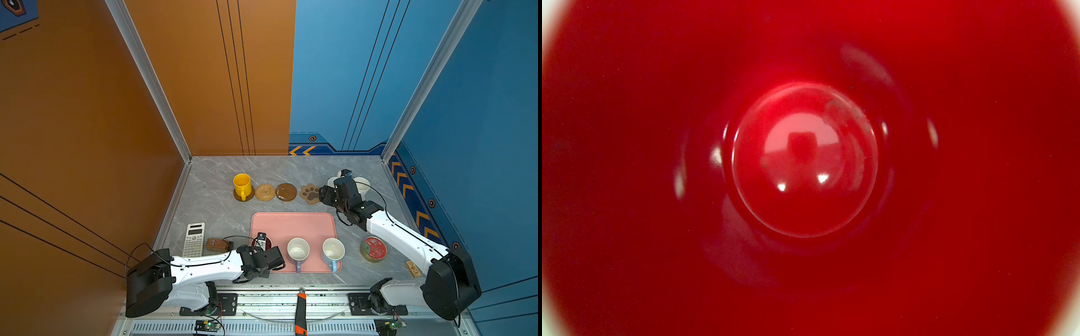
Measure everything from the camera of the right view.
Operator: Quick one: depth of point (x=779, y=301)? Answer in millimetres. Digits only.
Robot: 64
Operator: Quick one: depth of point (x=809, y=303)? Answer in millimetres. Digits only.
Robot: 71
